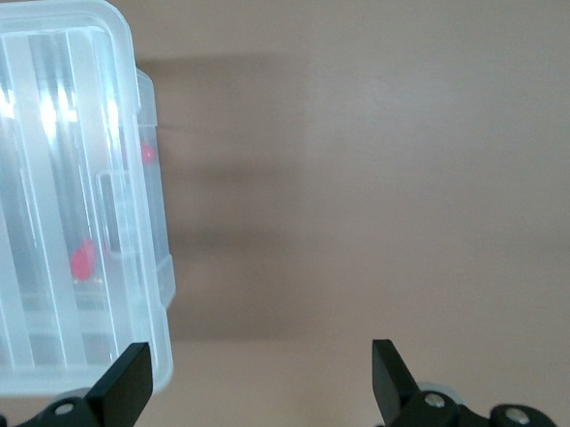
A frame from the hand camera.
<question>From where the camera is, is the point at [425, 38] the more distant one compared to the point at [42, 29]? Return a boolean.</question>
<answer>True</answer>
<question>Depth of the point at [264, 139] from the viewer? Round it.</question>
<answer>I'd estimate 52 centimetres.</answer>
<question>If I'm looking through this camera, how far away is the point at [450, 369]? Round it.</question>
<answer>58 centimetres.</answer>
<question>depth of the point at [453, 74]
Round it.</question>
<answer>It's about 49 centimetres away.</answer>
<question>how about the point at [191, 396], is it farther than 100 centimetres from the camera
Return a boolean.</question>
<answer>False</answer>
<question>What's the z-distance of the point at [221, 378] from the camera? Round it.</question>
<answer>It's 60 centimetres away.</answer>
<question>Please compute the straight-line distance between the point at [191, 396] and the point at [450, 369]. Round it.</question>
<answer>Somewhere around 42 centimetres.</answer>
